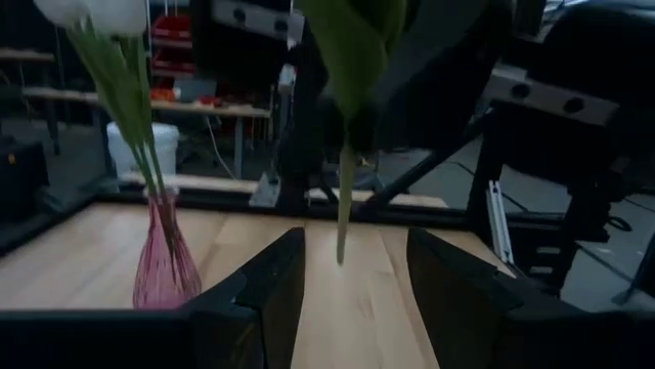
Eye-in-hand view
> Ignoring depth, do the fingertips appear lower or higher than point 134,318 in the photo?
higher
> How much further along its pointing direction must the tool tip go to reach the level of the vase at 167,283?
18.4 centimeters
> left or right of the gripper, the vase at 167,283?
left
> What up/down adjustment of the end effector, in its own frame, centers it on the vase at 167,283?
down by 15.0 centimeters
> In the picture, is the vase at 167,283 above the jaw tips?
no
